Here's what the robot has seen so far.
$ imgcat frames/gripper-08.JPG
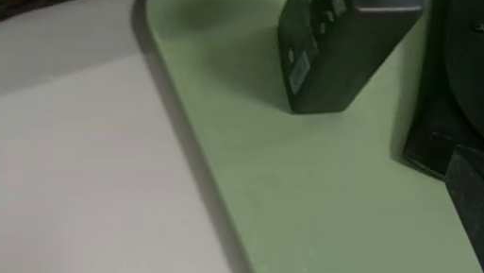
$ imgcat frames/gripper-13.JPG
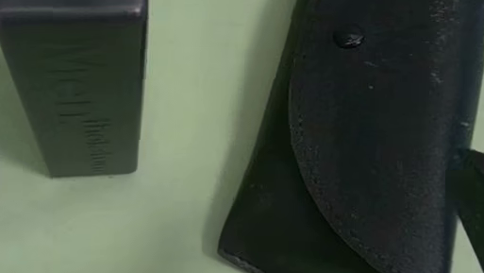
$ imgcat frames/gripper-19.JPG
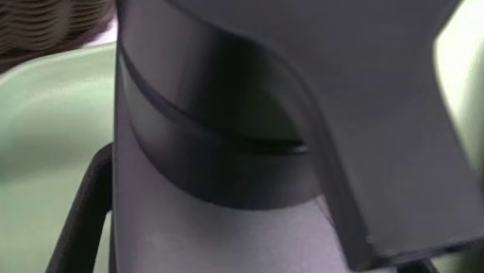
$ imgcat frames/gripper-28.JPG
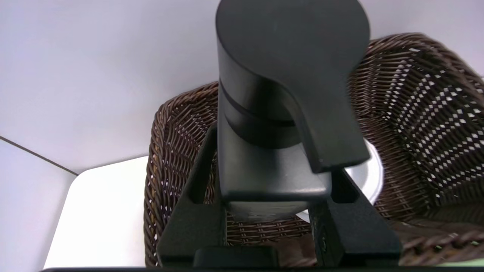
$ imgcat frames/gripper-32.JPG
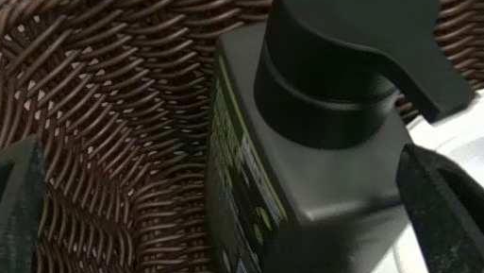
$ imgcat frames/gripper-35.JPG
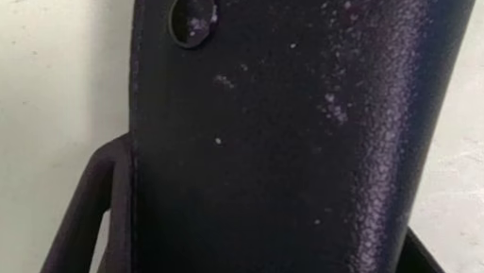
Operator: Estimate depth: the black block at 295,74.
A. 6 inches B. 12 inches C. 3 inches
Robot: C
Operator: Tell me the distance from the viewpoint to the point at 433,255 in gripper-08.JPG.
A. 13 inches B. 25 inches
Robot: A
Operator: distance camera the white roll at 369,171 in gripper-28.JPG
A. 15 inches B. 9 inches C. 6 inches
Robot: B
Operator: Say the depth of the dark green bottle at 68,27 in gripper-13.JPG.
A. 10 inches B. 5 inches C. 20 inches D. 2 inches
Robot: B
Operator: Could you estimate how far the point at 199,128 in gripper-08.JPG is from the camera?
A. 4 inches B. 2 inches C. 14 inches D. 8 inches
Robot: C
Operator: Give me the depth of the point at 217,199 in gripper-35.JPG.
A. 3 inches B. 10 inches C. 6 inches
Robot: A
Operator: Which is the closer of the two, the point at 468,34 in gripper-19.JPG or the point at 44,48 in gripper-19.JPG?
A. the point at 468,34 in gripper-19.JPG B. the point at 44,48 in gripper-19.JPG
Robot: B
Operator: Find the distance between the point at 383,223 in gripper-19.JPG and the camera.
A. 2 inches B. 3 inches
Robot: A
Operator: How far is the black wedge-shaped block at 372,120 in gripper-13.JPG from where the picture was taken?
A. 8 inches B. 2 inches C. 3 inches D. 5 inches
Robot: A
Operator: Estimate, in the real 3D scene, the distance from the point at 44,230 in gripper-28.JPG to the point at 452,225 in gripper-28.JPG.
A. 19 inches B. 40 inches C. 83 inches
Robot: A
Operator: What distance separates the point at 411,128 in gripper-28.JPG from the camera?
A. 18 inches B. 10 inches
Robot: B
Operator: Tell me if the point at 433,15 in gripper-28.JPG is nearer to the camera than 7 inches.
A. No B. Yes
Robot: A
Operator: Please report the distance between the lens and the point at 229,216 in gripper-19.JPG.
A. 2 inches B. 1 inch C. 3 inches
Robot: C
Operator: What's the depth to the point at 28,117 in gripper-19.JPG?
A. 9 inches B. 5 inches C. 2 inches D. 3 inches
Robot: A
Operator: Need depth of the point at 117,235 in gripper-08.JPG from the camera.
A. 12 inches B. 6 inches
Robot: A
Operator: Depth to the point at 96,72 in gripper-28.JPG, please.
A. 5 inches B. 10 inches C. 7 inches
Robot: B
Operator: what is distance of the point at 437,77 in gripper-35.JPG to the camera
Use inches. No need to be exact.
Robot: 3 inches
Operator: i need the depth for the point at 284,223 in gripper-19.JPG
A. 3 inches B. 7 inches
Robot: A
